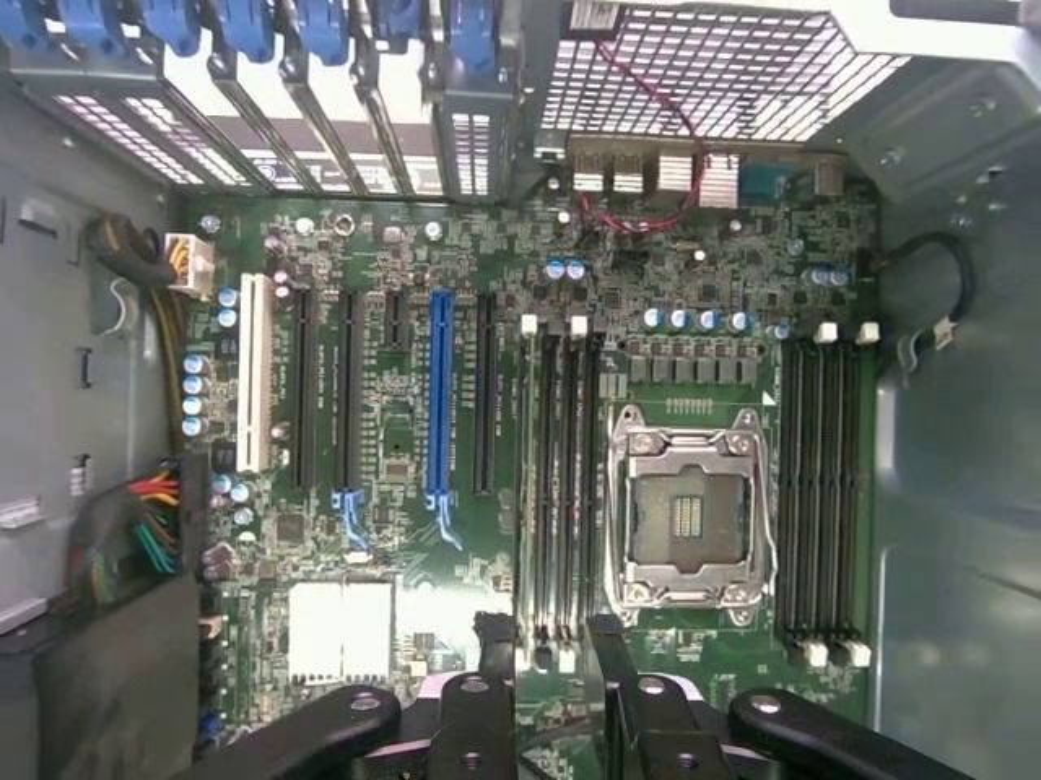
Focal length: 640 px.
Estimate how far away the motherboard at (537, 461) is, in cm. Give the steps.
Physical span ≈ 30.6 cm
Endpoints: (214, 468), (869, 455)
Span in pixels = √((869 − 214)² + (468 − 455)²) = 655 px
Distance = focal length × physical span / span in pixels = 640 × 30.6 / 655 = 29.9 cm
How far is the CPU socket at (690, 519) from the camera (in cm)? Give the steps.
Physical span ≈ 8.2 cm
Endpoints: (688, 607), (694, 430)
Span in pixels = √((694 − 688)² + (607 − 430)²) = 177 px
Distance = focal length × physical span / span in pixels = 640 × 8.2 / 177 = 29.6 cm
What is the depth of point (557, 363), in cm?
29.6
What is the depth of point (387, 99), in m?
0.195
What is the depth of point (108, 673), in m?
0.204
